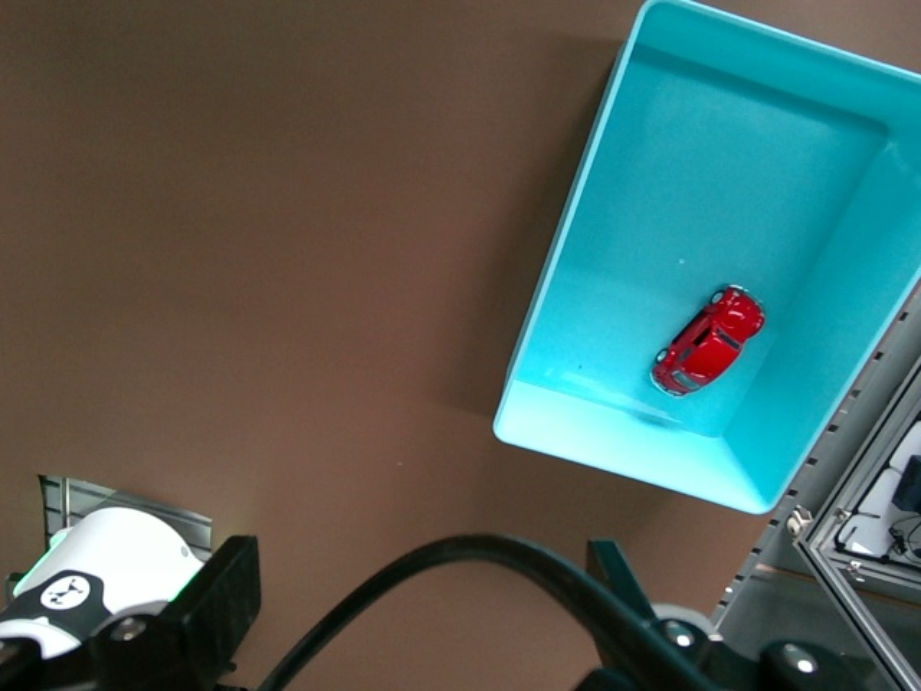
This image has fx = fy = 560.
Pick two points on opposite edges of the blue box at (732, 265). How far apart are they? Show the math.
Physical size ≈ 30.3 cm
Endpoints: (660, 484), (807, 41)
Size in pixels = √((807 - 660)² + (484 - 41)²) = 467 px
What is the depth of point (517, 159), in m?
0.428
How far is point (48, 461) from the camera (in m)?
0.561
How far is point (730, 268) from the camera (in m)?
0.452
